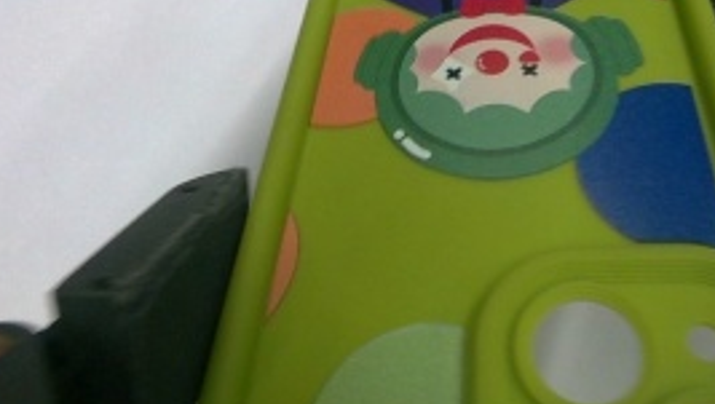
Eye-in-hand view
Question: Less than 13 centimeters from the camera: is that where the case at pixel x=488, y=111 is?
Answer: Yes.

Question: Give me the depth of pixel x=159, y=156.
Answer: 20.9 centimeters.

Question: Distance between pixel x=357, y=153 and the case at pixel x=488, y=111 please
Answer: 2.0 centimeters.

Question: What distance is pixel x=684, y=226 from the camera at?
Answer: 6.9 centimeters.

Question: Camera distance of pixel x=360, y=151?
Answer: 8.5 centimeters.

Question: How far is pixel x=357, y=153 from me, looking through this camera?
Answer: 8.5 centimeters.

